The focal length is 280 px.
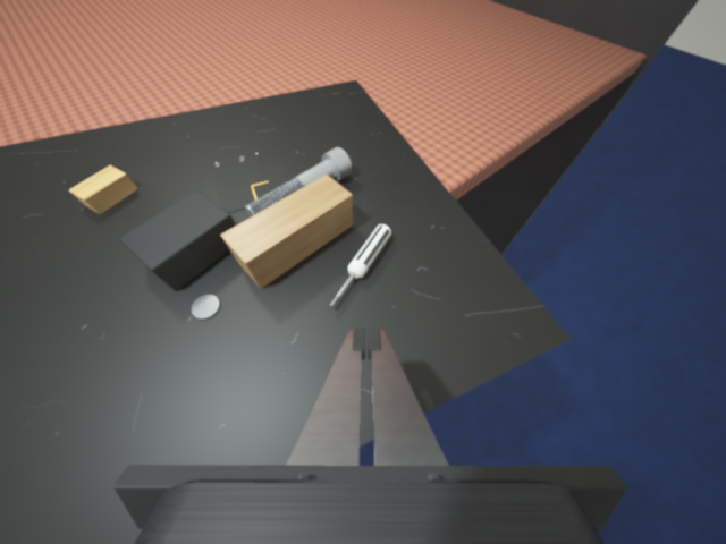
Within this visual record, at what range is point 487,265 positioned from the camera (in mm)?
264

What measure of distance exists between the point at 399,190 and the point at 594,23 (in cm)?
60.2

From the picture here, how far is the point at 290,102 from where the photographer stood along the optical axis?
402 mm

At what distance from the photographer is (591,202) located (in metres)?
1.64

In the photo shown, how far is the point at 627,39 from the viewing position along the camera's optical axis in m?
0.52

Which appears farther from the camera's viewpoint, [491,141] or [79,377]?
[491,141]

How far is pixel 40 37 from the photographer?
0.49 m

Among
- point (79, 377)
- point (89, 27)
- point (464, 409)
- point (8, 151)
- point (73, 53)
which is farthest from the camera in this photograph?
point (464, 409)

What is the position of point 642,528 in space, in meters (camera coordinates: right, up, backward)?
(0.876, -0.804, -0.886)

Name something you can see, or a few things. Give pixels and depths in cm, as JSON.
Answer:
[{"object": "bolt", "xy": [330, 167], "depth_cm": 29.7}, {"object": "screwdriver", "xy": [365, 256], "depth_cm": 24.7}, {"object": "block", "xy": [290, 229], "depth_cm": 22.9}, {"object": "coin", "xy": [205, 306], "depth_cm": 23.4}]

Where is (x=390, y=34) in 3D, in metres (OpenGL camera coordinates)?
(0.052, 0.448, -0.534)

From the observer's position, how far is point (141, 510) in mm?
79

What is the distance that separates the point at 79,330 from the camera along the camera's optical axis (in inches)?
8.76

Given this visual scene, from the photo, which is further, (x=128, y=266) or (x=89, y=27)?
(x=89, y=27)

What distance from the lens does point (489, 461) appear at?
0.97 metres

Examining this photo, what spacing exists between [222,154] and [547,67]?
1.776 ft

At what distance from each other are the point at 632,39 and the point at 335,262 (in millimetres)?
711

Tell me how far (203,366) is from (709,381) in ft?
5.89
